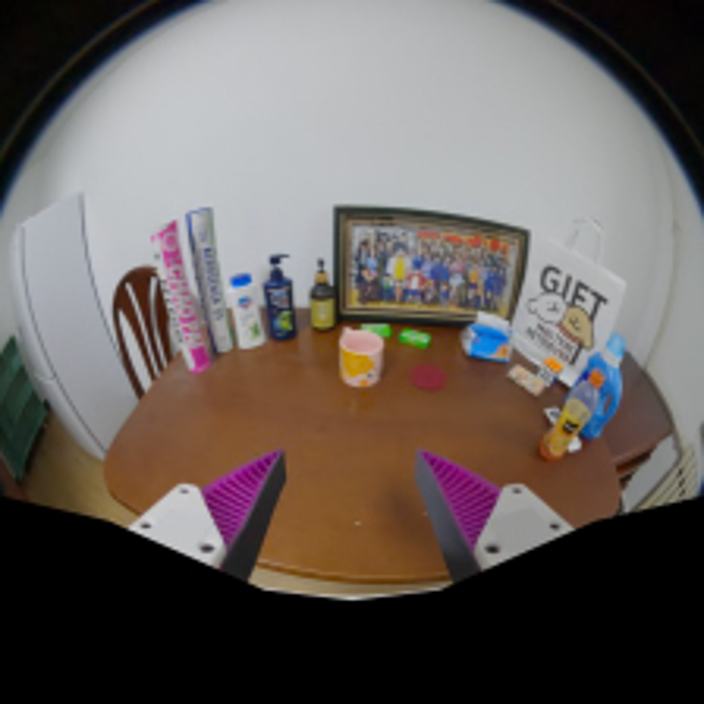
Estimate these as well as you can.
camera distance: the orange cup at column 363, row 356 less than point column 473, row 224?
Yes.
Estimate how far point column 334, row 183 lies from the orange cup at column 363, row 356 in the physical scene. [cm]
53.9 cm.
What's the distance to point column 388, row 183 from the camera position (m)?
0.703 m.
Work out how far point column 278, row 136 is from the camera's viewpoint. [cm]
63.0 cm.
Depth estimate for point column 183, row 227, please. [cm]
79.3 cm.
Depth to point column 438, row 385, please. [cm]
62.3 cm.
